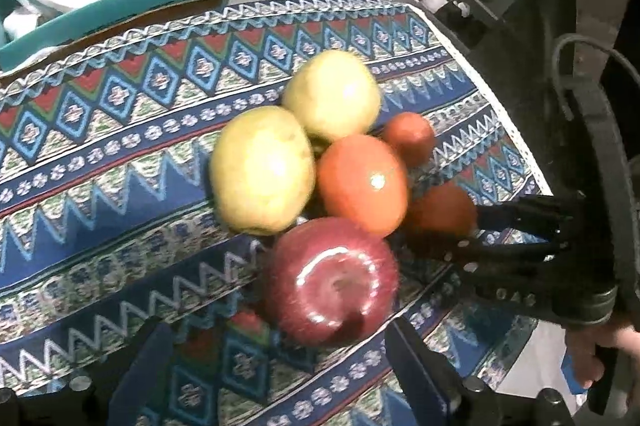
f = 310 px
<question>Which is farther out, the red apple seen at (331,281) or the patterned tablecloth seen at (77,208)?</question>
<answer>The patterned tablecloth.</answer>
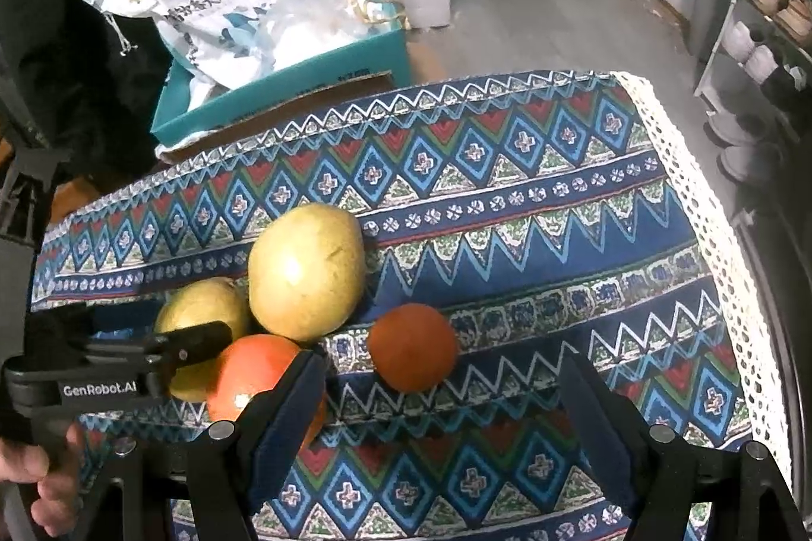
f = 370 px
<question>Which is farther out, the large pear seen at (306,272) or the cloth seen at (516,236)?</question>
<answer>The cloth.</answer>
